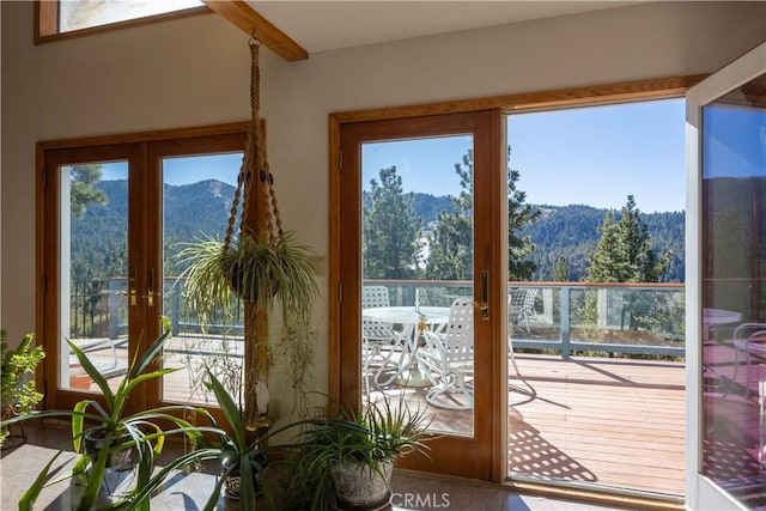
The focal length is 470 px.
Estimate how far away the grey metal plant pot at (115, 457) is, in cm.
217.2
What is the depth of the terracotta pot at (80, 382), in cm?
370.5
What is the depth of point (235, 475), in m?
2.537
